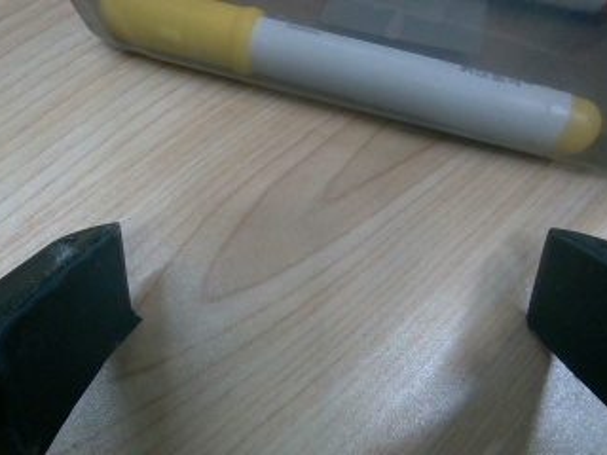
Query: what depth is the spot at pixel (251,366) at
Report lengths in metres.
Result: about 0.094 m
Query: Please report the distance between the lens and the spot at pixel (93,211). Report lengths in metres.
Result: about 0.108 m
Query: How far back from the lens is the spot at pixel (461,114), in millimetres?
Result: about 110 mm
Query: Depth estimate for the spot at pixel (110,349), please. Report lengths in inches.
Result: about 3.1 in
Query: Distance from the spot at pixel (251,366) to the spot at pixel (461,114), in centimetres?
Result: about 8.4 cm
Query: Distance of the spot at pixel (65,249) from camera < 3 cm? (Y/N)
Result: N
